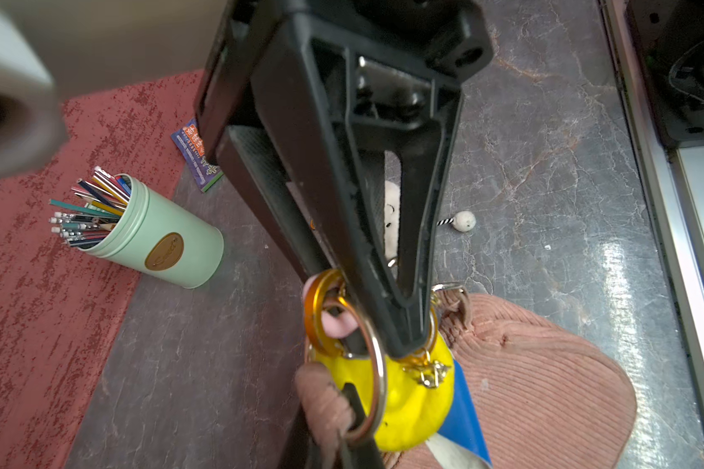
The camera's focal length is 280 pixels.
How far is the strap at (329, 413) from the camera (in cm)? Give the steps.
True span ≈ 1.2 cm
Edge pixels: (306, 422), (350, 407)
Span in pixels = √((350 - 306)² + (422 - 407)²) = 46 px
Distance from the camera = focal length × true span / span in pixels = 280 × 1.2 / 46 = 7.3 cm
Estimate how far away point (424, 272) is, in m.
0.09
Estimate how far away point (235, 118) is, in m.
0.09
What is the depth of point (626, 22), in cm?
33.0
